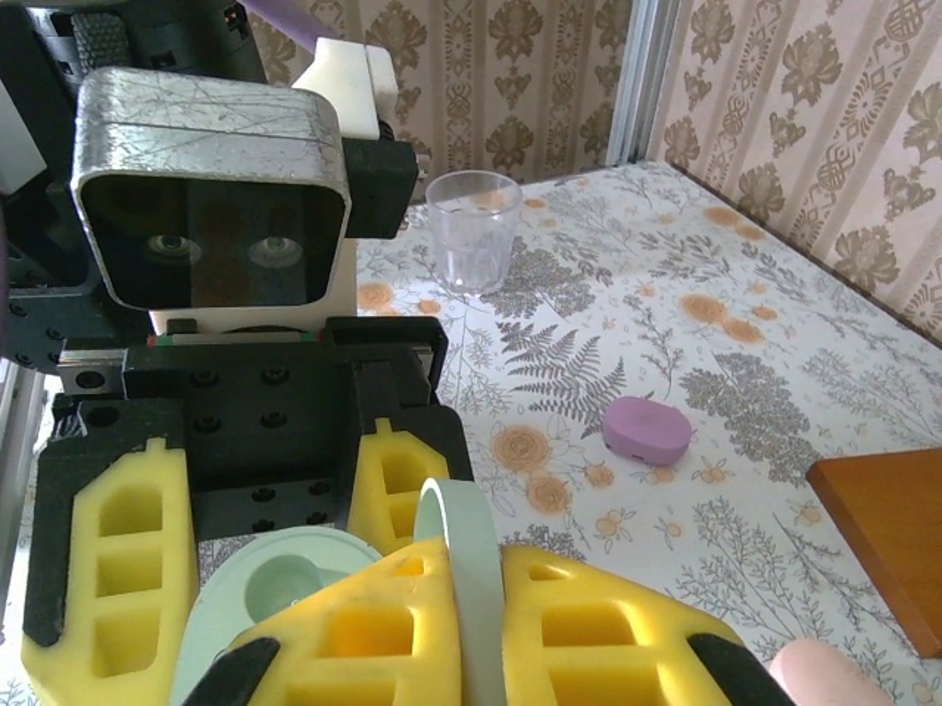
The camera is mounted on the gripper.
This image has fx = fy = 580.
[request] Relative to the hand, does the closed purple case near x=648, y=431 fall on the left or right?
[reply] right
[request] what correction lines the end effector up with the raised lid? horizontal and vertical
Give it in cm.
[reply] left: 0.2, then up: 1.3
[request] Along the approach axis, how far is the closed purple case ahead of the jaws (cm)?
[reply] 26.0
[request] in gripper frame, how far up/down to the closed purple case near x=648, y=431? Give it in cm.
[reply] down: 14.2
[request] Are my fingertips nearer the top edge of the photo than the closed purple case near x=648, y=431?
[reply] no
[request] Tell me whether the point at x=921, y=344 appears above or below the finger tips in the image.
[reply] above
